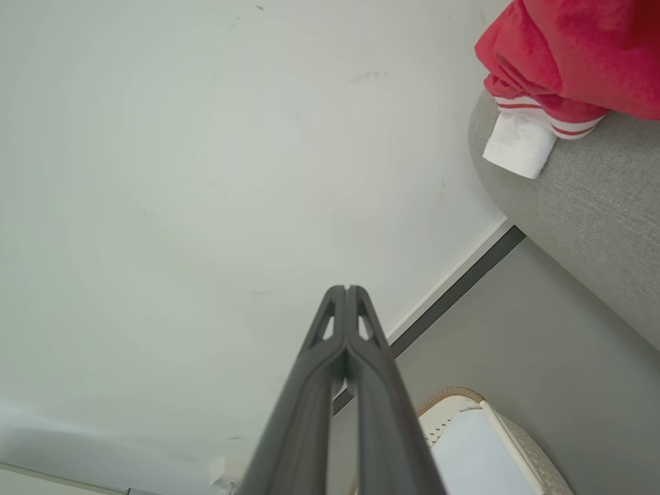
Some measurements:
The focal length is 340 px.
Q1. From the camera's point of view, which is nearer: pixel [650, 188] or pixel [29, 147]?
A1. pixel [650, 188]

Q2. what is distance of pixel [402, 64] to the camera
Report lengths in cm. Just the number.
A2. 50.0

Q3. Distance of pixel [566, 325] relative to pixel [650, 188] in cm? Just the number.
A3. 39.9

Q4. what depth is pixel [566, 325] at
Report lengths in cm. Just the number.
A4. 49.4

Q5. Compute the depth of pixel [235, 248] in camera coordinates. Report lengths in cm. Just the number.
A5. 62.7

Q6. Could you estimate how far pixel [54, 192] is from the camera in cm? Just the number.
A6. 56.0

